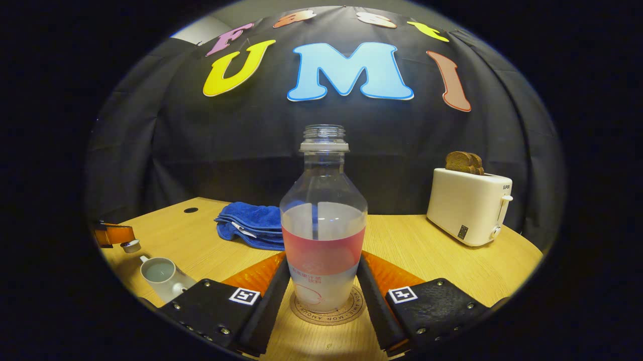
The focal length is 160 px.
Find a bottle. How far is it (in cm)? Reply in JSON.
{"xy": [322, 206], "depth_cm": 8.3}
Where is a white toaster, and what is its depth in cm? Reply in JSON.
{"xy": [460, 191], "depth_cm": 23.3}
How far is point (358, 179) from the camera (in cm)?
41.5
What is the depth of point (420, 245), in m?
0.25
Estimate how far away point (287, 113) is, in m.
0.41
